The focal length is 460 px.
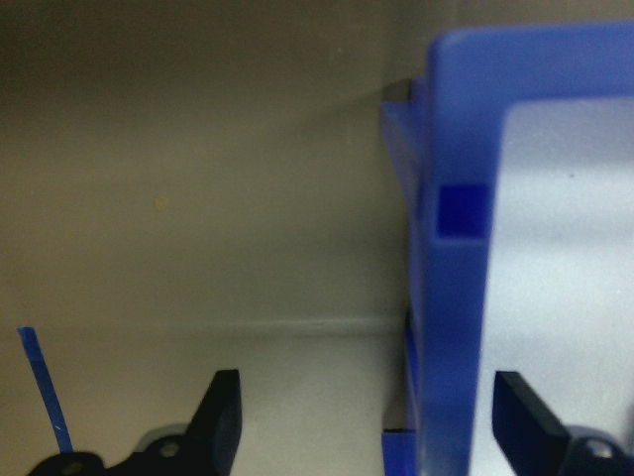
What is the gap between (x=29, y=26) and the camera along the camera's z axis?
203 mm

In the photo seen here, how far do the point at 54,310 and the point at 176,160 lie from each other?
11.6 centimetres

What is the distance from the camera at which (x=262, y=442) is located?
11.10 inches

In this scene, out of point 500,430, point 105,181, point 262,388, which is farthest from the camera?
point 262,388

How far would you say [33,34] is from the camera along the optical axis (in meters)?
0.204

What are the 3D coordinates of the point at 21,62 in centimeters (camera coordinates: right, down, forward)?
(-13.7, -8.0, 20.8)

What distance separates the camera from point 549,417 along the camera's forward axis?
0.376 ft

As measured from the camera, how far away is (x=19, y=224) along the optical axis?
0.236 metres

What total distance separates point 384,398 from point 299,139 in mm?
156

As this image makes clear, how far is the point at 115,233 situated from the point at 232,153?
76 mm

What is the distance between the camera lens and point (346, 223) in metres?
0.228

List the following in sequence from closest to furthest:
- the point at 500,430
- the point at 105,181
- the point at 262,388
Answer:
the point at 500,430, the point at 105,181, the point at 262,388

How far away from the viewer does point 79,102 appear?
0.213 meters

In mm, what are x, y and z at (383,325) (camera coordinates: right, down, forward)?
(34, 47, 249)

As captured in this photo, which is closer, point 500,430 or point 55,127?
point 500,430

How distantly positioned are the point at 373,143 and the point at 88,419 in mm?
241

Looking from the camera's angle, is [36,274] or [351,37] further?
[36,274]

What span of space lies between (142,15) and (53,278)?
14.4cm

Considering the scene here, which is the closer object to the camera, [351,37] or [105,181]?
[351,37]

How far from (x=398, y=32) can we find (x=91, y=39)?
136 mm

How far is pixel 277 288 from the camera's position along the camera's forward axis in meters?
0.243

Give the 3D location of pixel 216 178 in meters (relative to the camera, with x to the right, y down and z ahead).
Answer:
(-0.051, -0.029, 0.223)

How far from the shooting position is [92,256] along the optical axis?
241 millimetres
